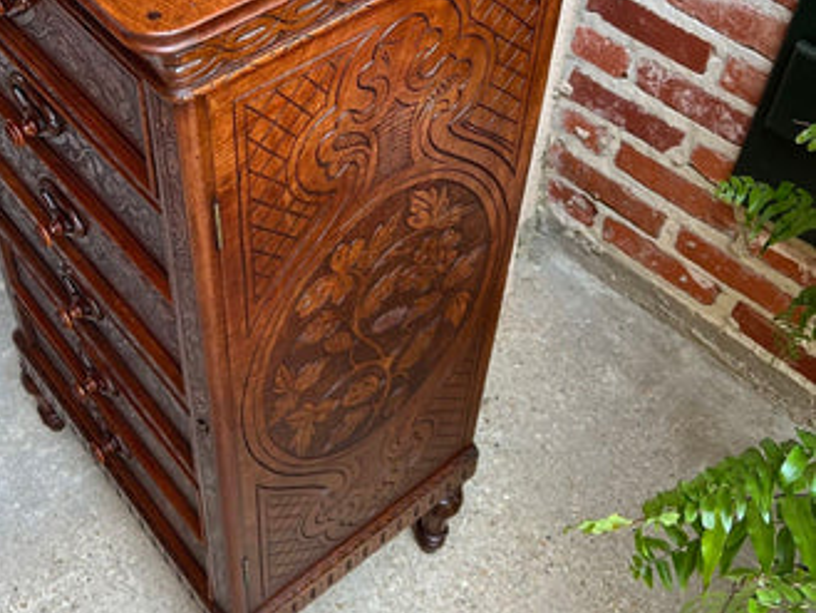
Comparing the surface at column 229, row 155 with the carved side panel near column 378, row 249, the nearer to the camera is the surface at column 229, row 155.
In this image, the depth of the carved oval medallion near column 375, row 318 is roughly 1.58 m.
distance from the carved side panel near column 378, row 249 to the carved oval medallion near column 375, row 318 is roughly 0.10 m
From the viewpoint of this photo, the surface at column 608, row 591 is 2.00 m away.
